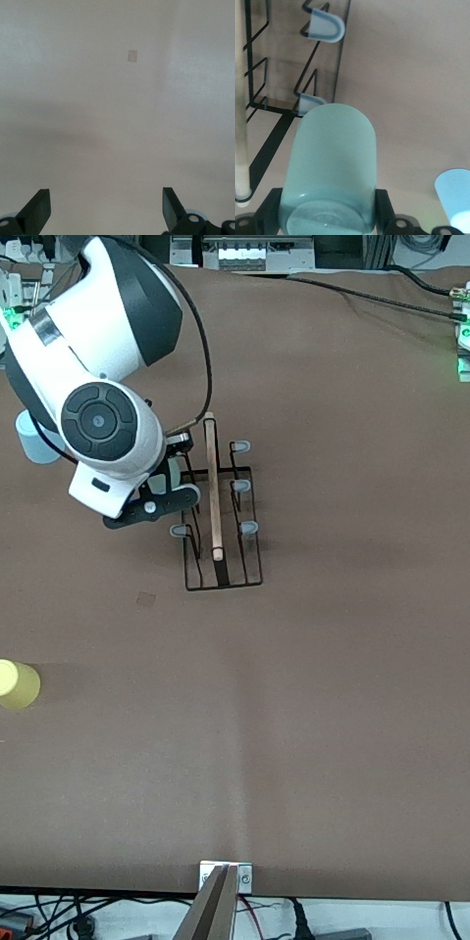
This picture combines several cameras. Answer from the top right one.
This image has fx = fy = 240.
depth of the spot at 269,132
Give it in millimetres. Around 407 mm.
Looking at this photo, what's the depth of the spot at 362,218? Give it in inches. Around 4.9 in.
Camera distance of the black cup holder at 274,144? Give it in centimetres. Around 30.3 cm.
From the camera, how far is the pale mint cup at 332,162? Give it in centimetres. Around 13.6 cm.
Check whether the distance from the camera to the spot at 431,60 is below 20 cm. No.
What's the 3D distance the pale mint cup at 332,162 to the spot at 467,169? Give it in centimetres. Around 36.0 cm.
